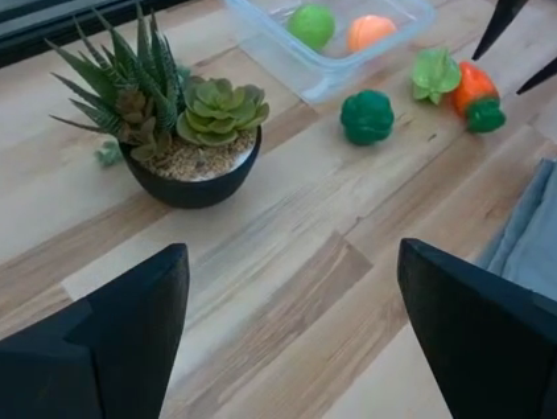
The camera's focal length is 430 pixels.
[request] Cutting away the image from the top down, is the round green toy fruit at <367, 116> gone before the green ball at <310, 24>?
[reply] no
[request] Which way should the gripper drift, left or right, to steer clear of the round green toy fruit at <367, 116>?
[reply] left
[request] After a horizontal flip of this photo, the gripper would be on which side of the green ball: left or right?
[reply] right
